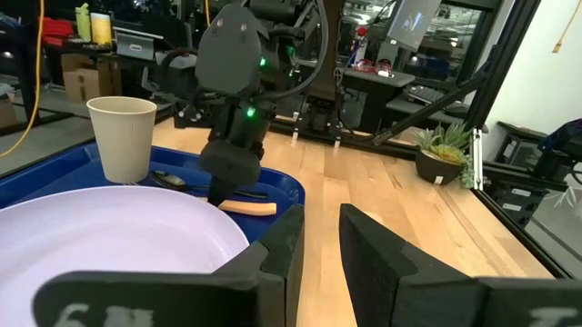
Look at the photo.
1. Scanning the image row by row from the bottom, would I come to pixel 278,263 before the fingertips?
Yes.
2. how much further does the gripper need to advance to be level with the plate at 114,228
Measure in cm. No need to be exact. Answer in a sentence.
The forward distance from the fingertips along the gripper's pointing direction to the plate at 114,228 is 19 centimeters.
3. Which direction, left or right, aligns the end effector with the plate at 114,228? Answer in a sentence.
The lateral correction needed for the plate at 114,228 is to the left.
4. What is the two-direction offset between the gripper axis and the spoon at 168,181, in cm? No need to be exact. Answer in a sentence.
To line the gripper up with the spoon at 168,181 in its own frame, it should move 19 centimeters left and 11 centimeters down.
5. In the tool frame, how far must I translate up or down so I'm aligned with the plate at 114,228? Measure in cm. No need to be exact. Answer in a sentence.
The up/down offset of the plate at 114,228 from the tool axis, in the gripper's own frame, is 12 centimeters down.
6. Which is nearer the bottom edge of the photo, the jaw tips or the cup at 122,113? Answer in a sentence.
The jaw tips are closer to the bottom edge than the cup at 122,113.
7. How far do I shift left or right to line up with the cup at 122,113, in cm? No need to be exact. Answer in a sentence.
The side-to-side move that centers the gripper on the cup at 122,113 is 23 centimeters left.
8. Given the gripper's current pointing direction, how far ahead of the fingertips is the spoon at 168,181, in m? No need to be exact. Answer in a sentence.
The axial distance from the jaws to the spoon at 168,181 is 0.30 meters.
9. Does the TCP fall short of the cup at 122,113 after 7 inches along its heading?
yes
